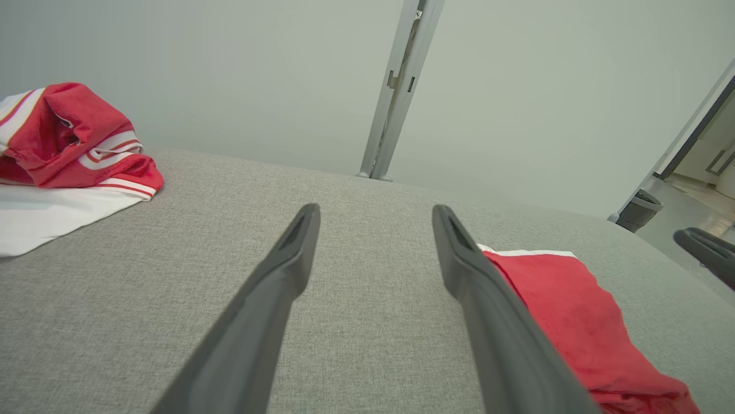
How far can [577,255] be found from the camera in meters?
0.39

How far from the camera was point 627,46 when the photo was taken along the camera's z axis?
687mm

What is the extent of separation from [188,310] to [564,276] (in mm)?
313

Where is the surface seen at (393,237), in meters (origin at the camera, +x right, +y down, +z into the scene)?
(0.029, 0.045, 0.314)

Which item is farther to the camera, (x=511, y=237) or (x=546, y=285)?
(x=511, y=237)

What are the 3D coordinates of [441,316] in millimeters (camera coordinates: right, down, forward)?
(64, 102, 239)

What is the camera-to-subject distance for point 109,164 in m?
0.27

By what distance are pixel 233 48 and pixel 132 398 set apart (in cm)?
59.9

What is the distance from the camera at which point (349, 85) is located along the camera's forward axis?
2.072ft

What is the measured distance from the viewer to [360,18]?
564 mm

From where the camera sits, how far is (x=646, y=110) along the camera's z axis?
2.633ft

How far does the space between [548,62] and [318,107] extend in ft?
1.90

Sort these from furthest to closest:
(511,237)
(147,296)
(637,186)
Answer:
(637,186)
(511,237)
(147,296)

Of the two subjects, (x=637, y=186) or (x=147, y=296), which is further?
(x=637, y=186)

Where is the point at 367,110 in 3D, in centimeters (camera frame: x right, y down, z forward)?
(-0.2, -21.1, 66.9)

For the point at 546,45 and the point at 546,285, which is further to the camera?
the point at 546,45

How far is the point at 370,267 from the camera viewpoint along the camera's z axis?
0.27 m

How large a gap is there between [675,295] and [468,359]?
15.85 inches

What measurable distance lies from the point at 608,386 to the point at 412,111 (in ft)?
2.04

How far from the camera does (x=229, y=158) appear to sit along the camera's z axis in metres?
0.39

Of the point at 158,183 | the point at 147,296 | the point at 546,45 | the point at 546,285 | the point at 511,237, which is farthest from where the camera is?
the point at 546,45

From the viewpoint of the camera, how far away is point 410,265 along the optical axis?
28.2cm

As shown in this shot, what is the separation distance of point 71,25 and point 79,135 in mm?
484
